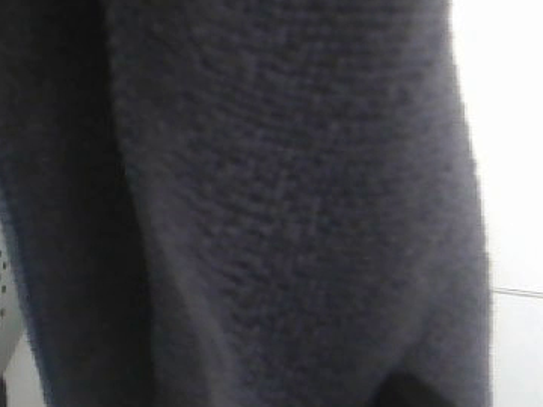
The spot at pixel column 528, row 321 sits 17.7 inches from the camera.
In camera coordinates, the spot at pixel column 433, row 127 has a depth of 3.9 inches.
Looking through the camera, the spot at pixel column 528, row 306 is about 18.1 inches away.
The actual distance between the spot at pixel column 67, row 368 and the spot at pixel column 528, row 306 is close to 15.6 inches.
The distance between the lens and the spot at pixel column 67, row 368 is 4.3 inches.
